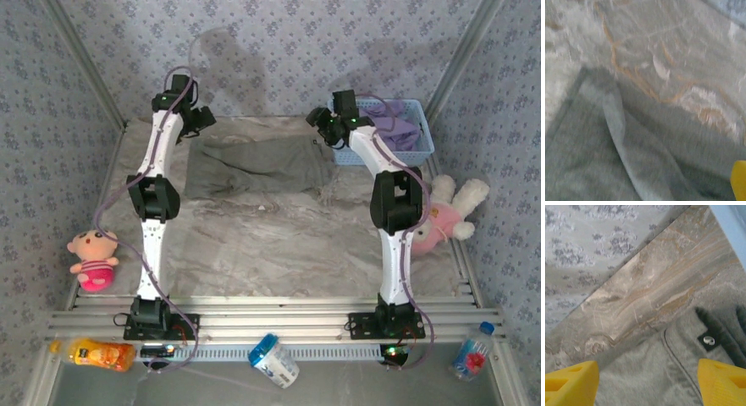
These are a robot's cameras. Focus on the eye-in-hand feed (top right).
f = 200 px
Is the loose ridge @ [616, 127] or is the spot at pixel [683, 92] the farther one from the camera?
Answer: spot at pixel [683, 92]
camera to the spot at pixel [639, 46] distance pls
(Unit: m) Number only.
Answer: 0.226
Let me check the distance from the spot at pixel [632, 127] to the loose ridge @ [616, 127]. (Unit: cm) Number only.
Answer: 2.0
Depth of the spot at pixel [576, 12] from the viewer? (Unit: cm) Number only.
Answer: 20.5
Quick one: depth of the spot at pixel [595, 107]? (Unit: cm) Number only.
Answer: 21.3
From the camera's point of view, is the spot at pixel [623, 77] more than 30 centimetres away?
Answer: no
